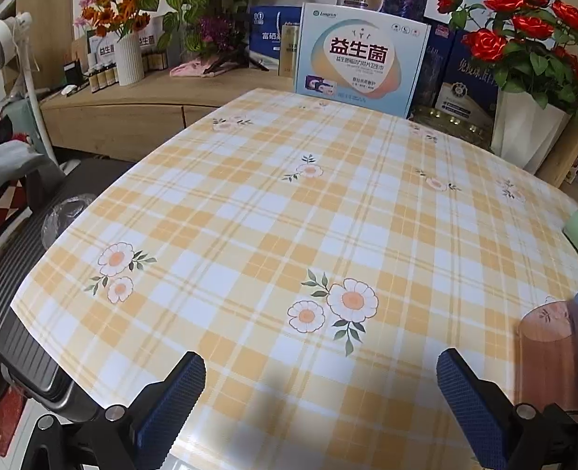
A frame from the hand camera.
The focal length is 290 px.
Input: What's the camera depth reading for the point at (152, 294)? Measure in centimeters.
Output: About 21.0 cm.
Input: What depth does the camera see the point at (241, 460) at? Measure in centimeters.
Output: About 13.1 cm.
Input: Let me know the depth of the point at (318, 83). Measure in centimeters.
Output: About 61.1 cm.
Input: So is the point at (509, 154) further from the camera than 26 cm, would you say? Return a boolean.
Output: True
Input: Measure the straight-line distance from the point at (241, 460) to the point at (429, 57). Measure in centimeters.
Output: About 80.4 cm.
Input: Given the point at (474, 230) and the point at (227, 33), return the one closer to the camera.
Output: The point at (474, 230).
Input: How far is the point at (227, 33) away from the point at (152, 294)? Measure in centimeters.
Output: About 88.3 cm.
